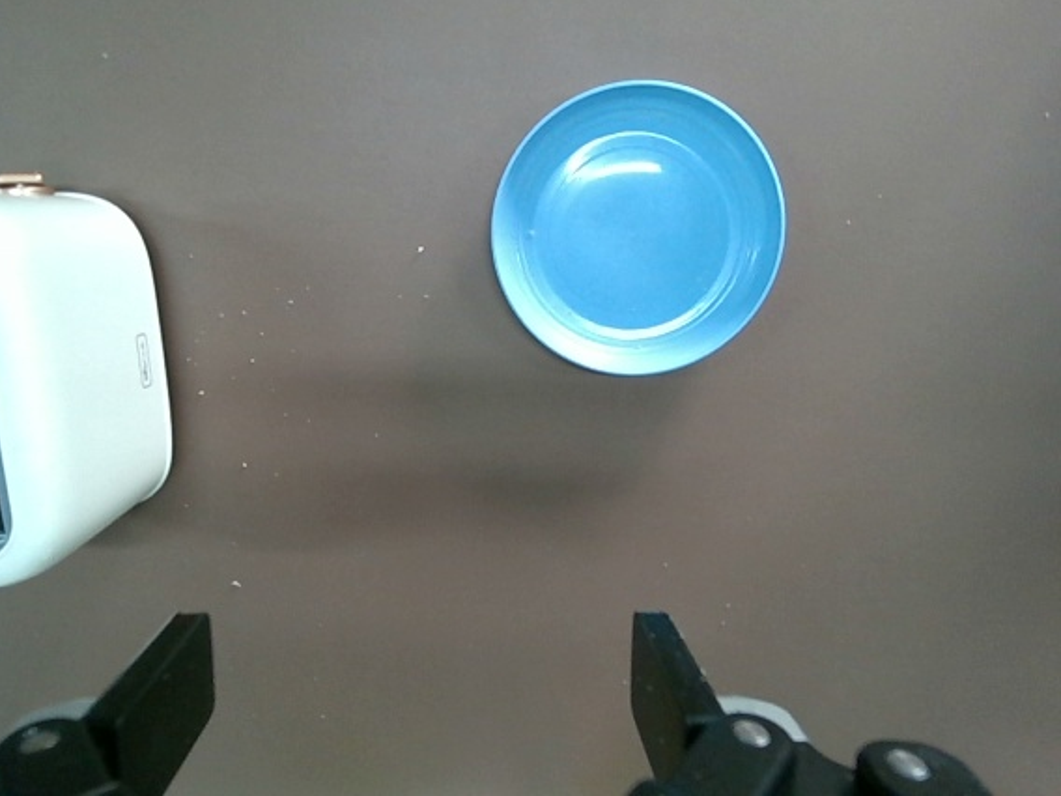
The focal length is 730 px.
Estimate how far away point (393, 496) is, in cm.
55.9
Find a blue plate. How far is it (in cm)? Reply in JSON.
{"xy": [639, 221], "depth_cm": 50.7}
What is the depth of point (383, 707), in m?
0.59
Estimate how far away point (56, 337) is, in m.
0.40
